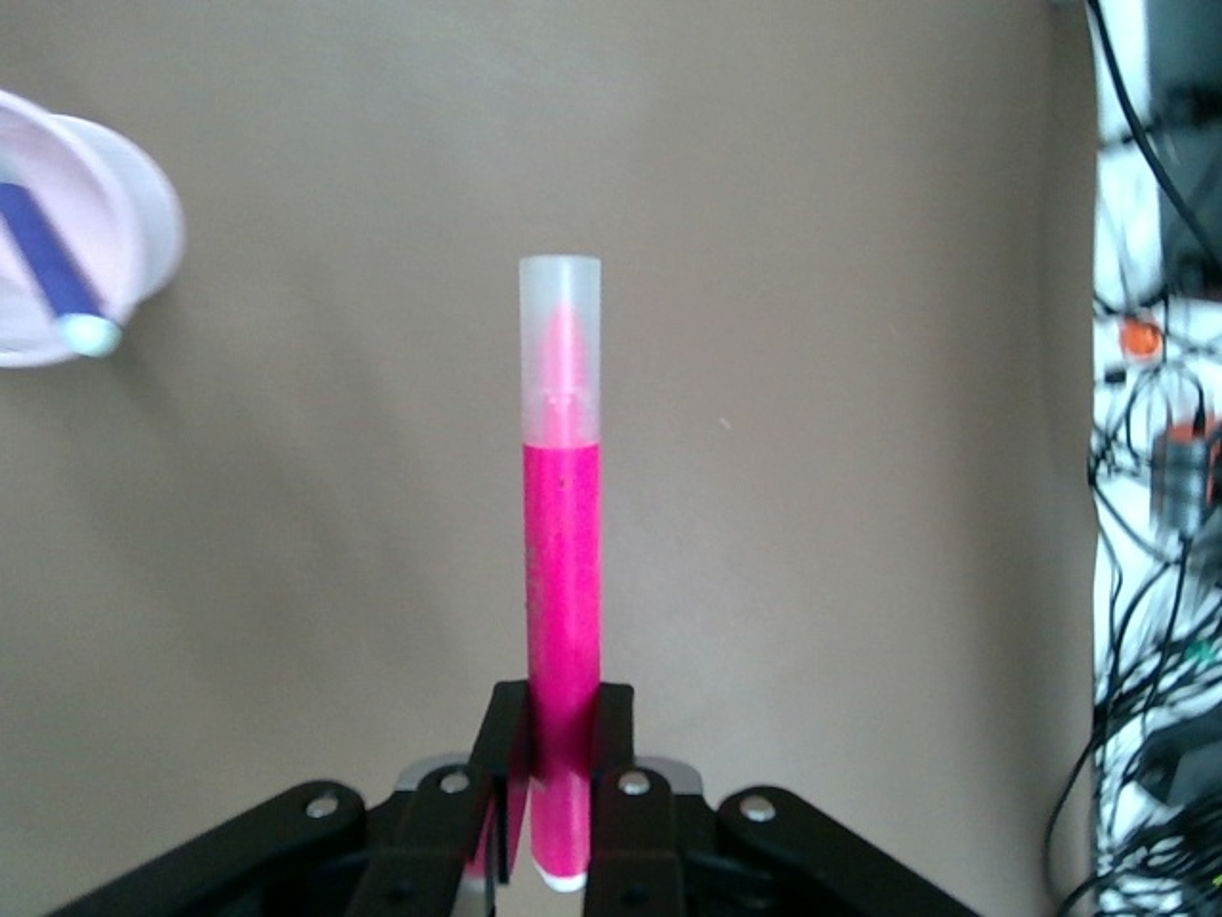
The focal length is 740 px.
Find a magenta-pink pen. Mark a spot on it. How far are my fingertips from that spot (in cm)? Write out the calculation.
Where the fingertips would meet: at (566, 730), depth: about 16.4 cm
Magenta-pink pen: at (562, 285), depth: about 13.3 cm
Forward = object depth - fingertip depth = 13.3 - 16.4 = -3.1 cm
Right of the fingertips: about 0.1 cm
Down from the fingertips: about -9.1 cm
Total distance = sqrt(forward^2 + right^2 + down^2) = sqrt((-3.1)^2 + 0.1^2 + (-9.1)^2) = 9.6 cm
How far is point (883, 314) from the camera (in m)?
0.483
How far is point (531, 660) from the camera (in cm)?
14.9
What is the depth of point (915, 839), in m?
0.700
